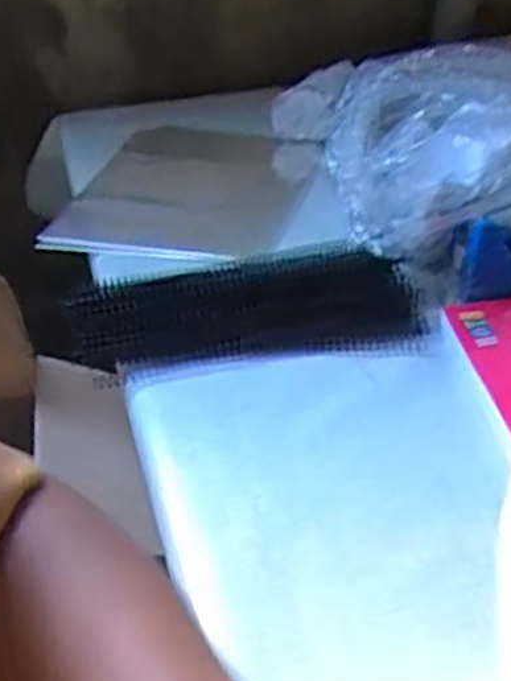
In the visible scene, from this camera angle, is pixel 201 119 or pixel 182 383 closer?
pixel 182 383

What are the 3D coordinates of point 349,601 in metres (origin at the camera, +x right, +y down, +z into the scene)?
(0.054, 0.151, 0.454)

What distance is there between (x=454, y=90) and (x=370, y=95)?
0.274ft

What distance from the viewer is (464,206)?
63.3cm

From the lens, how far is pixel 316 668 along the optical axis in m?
0.428

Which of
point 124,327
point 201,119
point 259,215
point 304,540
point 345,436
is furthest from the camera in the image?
point 201,119

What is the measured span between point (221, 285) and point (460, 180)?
0.686ft

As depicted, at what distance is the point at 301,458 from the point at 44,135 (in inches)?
29.97

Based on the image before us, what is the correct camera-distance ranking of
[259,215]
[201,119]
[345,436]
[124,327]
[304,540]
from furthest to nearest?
1. [201,119]
2. [259,215]
3. [124,327]
4. [345,436]
5. [304,540]

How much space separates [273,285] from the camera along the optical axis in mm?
700

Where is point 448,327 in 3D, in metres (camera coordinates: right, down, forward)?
(0.153, -0.009, 0.647)

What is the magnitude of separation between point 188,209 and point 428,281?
11.53 inches

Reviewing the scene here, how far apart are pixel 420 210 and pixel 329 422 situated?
0.183 m

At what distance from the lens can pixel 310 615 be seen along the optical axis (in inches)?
17.65

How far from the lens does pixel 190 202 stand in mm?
864

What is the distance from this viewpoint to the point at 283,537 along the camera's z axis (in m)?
0.487

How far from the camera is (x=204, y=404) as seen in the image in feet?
1.937

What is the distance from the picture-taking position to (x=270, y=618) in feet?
1.471

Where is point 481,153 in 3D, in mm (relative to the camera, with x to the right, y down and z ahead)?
(175, -144, 644)

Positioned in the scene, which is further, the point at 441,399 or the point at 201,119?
the point at 201,119

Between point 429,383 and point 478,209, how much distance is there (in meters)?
0.143

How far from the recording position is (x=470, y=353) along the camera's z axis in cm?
62.8

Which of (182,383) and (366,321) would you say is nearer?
(182,383)
